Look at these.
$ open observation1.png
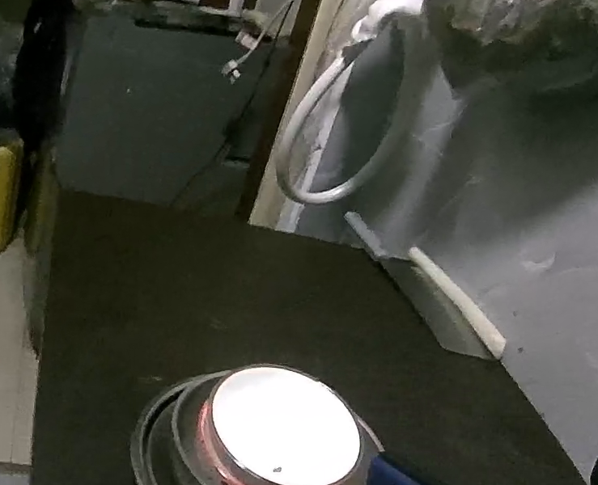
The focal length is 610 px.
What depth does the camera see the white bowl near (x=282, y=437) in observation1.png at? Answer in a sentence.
It's about 30.1 centimetres away.
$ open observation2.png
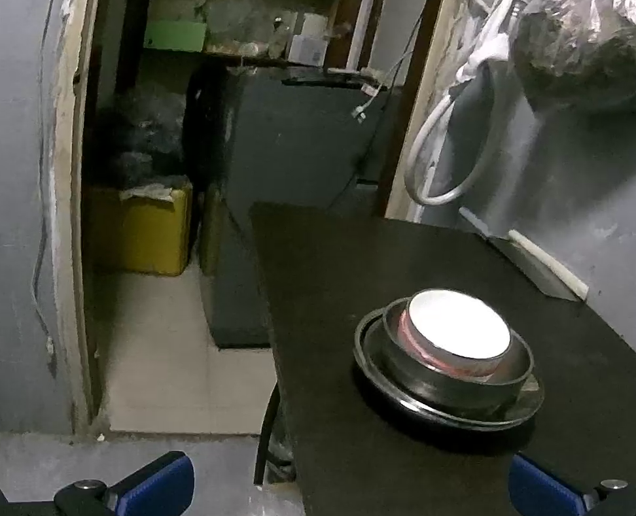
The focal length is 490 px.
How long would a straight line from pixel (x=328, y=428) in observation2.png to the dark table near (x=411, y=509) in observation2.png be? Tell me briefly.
Around 8.7 centimetres, point to point.
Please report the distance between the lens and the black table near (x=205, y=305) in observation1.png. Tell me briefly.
Roughly 52.8 centimetres.
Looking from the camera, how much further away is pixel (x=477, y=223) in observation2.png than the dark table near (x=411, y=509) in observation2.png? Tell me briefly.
54.8 centimetres behind.
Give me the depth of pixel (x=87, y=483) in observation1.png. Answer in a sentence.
The depth is 30.8 centimetres.
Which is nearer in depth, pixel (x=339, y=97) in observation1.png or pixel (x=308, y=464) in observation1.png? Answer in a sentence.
Pixel (x=308, y=464) in observation1.png is closer.
